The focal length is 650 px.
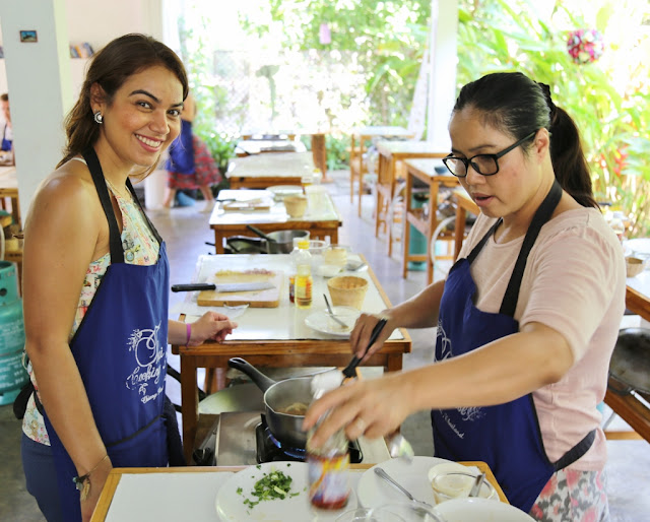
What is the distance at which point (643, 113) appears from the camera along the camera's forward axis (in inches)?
222

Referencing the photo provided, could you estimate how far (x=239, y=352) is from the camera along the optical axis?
225cm

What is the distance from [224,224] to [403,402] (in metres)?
3.00

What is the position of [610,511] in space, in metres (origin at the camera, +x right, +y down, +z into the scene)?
(1.26, 1.11, 2.86)

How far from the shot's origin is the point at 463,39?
7883mm

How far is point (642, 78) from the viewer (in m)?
6.08

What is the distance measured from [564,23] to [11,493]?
6598 mm

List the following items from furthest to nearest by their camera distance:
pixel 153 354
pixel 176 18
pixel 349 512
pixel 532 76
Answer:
pixel 176 18 > pixel 532 76 > pixel 153 354 > pixel 349 512

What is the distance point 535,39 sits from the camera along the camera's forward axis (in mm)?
6438

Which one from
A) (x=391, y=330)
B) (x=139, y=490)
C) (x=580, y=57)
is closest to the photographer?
(x=139, y=490)

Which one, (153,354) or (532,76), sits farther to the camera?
(532,76)

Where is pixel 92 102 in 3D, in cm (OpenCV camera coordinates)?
(-60, -41, 167)

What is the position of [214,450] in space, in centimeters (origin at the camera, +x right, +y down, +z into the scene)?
(-30, 52, 177)

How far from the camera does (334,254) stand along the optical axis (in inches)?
123

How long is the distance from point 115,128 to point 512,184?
100 centimetres

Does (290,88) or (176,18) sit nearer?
(176,18)

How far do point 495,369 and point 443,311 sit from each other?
0.62 meters

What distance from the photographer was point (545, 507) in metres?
1.56

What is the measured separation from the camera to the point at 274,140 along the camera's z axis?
7.85 meters

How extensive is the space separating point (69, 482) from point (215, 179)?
23.7 feet

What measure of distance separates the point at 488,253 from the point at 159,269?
0.87m

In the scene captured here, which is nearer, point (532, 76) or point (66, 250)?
point (66, 250)

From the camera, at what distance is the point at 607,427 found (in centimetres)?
352
